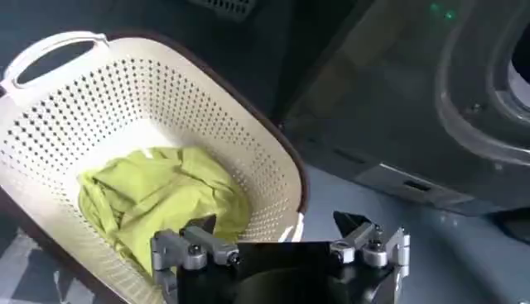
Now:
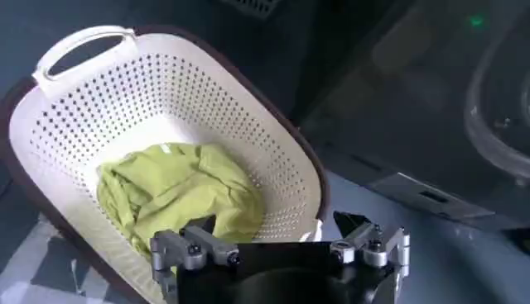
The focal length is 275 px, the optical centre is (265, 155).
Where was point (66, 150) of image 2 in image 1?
[43, 160]
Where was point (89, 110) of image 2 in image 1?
[65, 118]
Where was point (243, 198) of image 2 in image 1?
[227, 198]
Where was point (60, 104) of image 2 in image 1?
[32, 113]
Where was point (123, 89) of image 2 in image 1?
[100, 95]
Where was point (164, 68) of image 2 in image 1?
[140, 73]
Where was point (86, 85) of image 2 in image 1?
[59, 92]
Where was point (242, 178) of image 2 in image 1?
[225, 179]
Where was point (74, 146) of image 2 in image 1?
[51, 155]
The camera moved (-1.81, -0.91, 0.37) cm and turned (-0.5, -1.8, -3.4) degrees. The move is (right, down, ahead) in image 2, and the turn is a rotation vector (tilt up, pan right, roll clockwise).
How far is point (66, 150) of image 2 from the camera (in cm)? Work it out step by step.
Match in image 1: (43, 160)
Lens distortion: small
With the camera's turn undone = (43, 160) rotated by (0.5, 1.8, 3.4) degrees = (57, 145)
Disparity in x = 57 − 66 = -9 px, too small to triangulate
Depth by eye ≈ 43.7 cm
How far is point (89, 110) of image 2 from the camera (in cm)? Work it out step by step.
Match in image 1: (65, 118)
Lens distortion: small
With the camera's turn undone = (65, 118) rotated by (0.5, 1.8, 3.4) degrees = (80, 105)
Disparity in x = 80 − 89 = -9 px, too small to triangulate
Depth by eye ≈ 44.6 cm
